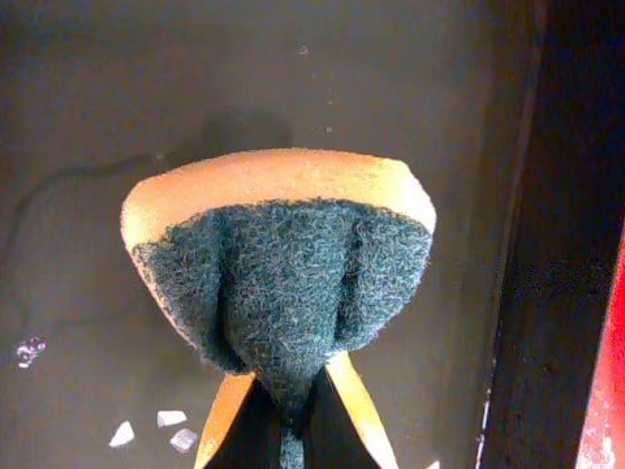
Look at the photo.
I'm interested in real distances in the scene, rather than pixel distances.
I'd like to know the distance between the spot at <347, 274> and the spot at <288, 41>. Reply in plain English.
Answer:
Measured in 3D, the distance from the spot at <347, 274> to the spot at <288, 41> is 8.5cm.
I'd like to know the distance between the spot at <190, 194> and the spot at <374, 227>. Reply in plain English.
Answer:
Measured in 3D, the distance from the spot at <190, 194> to the spot at <374, 227> is 3.2cm.
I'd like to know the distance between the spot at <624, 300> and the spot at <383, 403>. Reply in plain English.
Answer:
Measured in 3D, the distance from the spot at <624, 300> to the spot at <383, 403> is 10.0cm.
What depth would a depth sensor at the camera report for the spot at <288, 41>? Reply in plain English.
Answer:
The camera is separated from the spot at <288, 41> by 12.8cm.
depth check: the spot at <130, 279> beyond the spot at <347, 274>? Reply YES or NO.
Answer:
YES
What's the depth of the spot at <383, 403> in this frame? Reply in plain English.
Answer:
Judging by eye, the spot at <383, 403> is 15.5cm from the camera.
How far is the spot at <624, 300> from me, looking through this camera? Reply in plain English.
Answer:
From the lens, the spot at <624, 300> is about 16.3cm away.
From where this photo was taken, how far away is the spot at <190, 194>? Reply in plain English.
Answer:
Seen from the camera, the spot at <190, 194> lies at a depth of 7.3cm.
